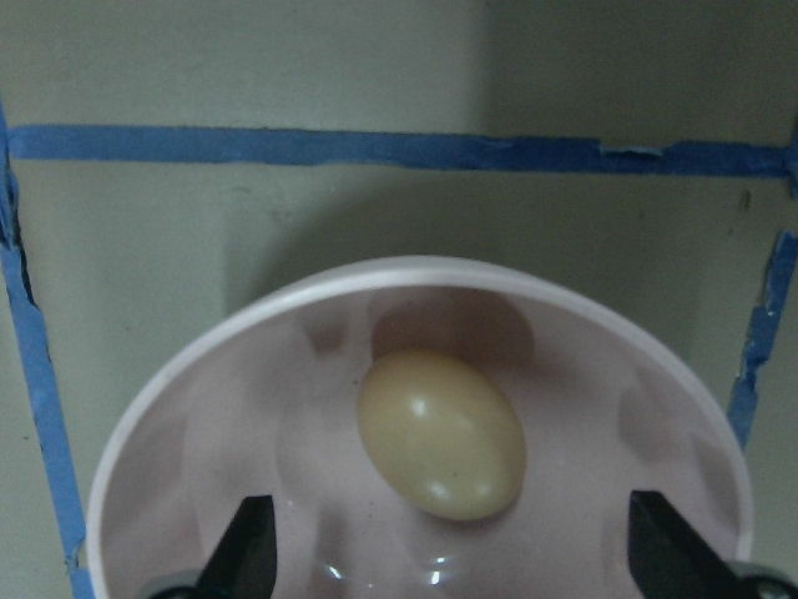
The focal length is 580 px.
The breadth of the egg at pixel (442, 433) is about 55 millimeters.
